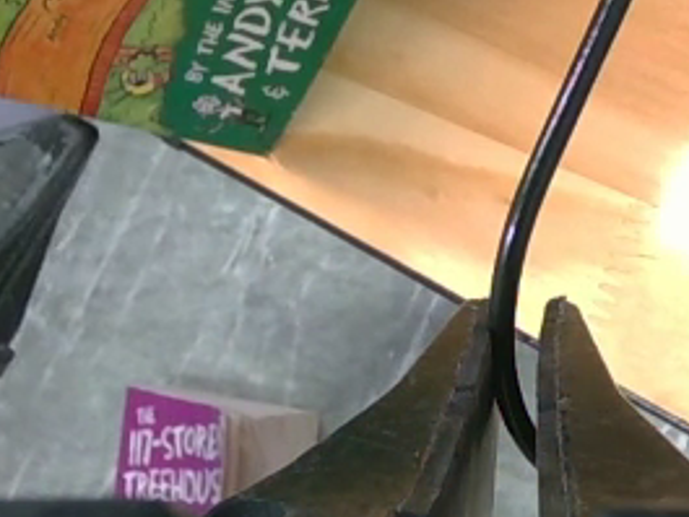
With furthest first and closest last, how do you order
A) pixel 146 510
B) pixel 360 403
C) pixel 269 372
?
pixel 269 372, pixel 360 403, pixel 146 510

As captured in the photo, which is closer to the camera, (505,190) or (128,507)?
(128,507)

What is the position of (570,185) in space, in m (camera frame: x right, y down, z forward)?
(0.048, -0.015, 0.213)

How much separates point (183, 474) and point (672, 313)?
38.1cm

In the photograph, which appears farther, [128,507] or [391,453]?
[391,453]

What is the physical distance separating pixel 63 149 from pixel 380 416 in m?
0.245

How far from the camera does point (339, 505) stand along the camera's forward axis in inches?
3.11

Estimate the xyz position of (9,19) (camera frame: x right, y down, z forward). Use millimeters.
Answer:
(-70, -51, 232)

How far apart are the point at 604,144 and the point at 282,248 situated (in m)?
0.347

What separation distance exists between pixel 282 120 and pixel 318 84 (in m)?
0.014

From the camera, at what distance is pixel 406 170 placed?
25.1cm

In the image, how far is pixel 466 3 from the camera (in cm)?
24.1

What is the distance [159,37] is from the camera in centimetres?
25.1

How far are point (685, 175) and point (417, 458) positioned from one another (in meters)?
0.124

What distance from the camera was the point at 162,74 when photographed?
0.257m

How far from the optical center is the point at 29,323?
2.372 ft

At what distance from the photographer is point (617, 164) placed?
205 mm

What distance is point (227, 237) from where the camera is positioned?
579mm

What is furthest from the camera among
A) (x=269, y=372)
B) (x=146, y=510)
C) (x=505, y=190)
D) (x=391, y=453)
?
(x=269, y=372)

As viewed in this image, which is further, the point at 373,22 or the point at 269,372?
the point at 269,372

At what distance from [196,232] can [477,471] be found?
0.512 meters

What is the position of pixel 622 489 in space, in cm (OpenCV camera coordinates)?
(2.2, 1.8, 7.9)

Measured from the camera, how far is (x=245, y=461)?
1.612 feet
